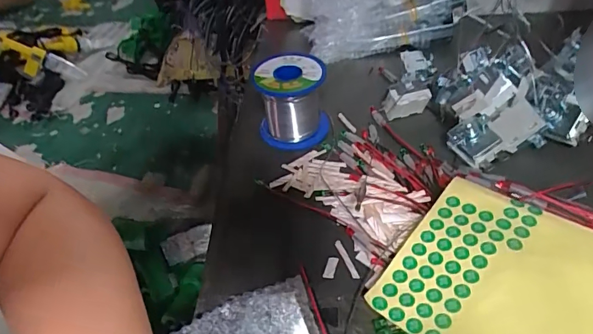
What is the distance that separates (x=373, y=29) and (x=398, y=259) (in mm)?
295

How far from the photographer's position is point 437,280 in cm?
28.1

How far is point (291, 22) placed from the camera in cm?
60.6

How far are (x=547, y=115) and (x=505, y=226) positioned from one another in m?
0.132

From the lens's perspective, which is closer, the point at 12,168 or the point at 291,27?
the point at 12,168

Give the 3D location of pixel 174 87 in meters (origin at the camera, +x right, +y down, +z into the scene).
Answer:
(-0.555, -0.365, 2.009)

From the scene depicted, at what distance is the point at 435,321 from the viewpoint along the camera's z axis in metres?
0.263

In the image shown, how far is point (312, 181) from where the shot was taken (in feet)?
1.214

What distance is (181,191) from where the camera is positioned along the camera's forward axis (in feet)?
4.755

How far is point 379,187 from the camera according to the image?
35.4 centimetres

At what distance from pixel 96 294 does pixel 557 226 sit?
11.37 inches

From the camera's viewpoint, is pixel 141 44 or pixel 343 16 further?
pixel 141 44

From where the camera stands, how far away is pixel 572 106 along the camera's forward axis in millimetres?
373

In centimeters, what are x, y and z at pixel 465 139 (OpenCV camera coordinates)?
(13.9, -2.3, 36.3)

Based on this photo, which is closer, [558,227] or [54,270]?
[54,270]

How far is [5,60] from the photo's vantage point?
2138mm

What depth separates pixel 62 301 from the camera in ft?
0.739

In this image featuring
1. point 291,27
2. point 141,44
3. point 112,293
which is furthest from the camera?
point 141,44

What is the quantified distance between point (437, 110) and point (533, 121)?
89 millimetres

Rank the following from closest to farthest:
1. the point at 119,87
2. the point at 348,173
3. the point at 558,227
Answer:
the point at 558,227 < the point at 348,173 < the point at 119,87

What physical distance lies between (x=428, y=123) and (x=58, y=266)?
0.334 meters

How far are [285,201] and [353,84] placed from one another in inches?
6.81

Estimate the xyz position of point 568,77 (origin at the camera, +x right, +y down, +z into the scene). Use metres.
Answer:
(0.250, -0.082, 0.404)
